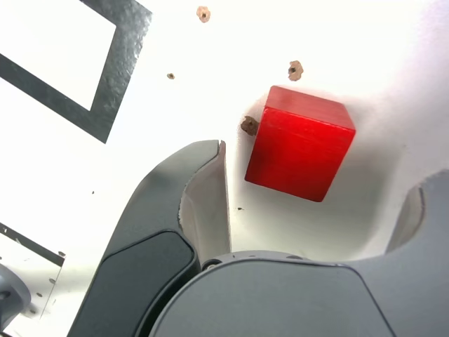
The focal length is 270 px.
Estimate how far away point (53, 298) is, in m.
0.346
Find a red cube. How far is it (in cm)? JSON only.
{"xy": [306, 133], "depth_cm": 11.9}
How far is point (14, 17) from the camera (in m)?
0.165
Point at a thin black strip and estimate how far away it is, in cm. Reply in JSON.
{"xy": [21, 239], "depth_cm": 29.1}
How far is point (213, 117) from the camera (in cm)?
16.8
